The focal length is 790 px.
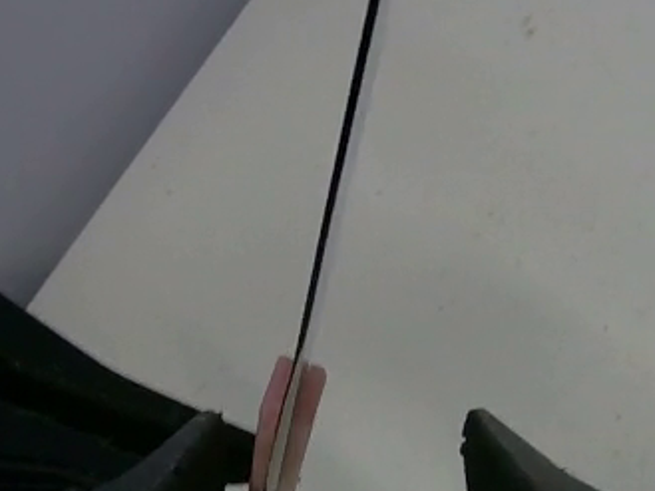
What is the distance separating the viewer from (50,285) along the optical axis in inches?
27.76

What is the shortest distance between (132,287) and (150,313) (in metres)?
0.041

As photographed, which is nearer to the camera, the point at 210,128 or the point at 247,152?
the point at 247,152

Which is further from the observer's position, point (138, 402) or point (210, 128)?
point (210, 128)

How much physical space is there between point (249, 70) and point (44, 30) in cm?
17.6

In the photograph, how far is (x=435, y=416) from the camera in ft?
1.303

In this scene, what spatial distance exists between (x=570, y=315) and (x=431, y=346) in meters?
0.078

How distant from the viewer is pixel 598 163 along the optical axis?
16.08 inches

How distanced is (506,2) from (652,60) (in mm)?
120

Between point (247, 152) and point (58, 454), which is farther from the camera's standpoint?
point (247, 152)

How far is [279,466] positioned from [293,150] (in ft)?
1.422

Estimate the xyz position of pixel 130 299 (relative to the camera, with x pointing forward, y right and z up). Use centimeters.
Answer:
(61.3, -15.3, -4.2)

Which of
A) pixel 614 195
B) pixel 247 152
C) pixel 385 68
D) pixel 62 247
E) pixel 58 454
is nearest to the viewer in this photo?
pixel 58 454

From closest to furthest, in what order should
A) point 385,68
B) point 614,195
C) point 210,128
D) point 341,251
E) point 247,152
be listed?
point 614,195 → point 341,251 → point 385,68 → point 247,152 → point 210,128

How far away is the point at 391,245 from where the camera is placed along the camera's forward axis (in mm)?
472

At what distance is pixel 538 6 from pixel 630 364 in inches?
9.61

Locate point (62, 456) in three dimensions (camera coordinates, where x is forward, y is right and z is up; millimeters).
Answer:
(143, -49, -39)

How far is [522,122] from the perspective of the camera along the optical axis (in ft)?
1.484

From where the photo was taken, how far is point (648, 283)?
0.361m

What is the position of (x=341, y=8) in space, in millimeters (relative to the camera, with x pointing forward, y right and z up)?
(617, 11, 180)

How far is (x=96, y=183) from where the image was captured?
29.67 inches

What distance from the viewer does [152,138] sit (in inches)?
27.78

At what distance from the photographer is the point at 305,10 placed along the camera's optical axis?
646mm
